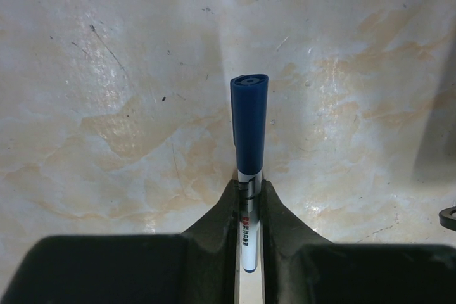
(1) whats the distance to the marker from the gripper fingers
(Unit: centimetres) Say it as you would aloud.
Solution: eight centimetres
